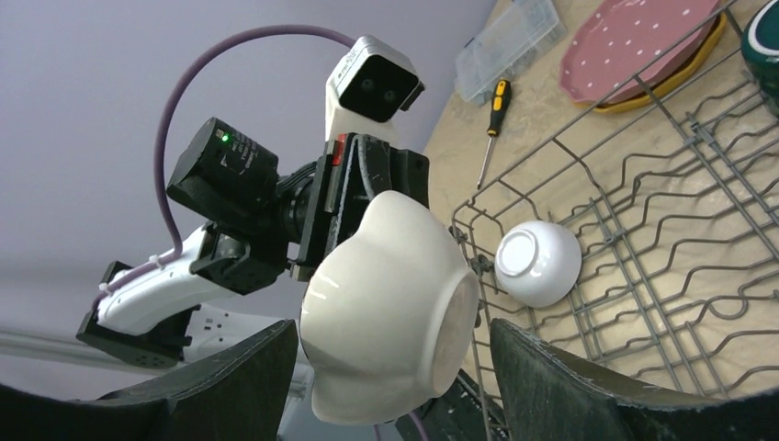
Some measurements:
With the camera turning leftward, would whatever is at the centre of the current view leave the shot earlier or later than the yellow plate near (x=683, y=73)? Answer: later
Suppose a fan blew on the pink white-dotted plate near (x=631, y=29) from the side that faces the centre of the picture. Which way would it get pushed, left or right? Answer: right
